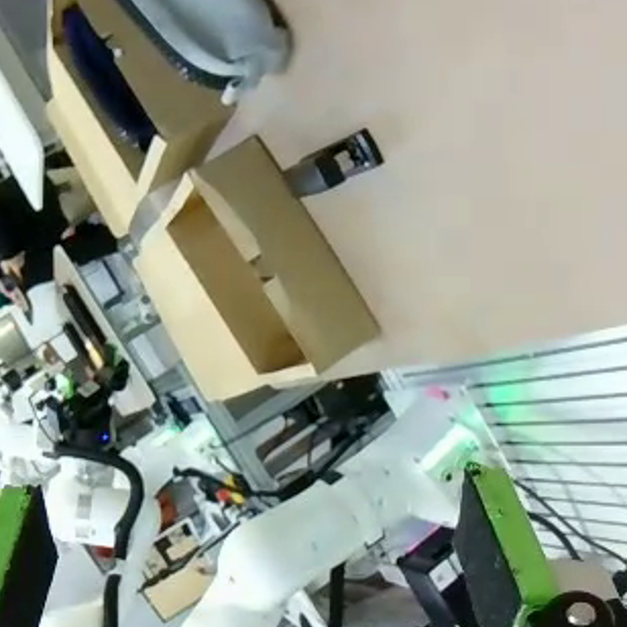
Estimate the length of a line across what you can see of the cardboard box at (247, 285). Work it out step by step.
Real span ≈ 24.1 cm
Edges: (184, 177), (302, 380)
Apparent span = √((302 - 184)² + (380 - 177)²) = 235 px
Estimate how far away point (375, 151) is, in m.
0.58
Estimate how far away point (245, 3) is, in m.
0.58
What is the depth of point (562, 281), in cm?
46.6
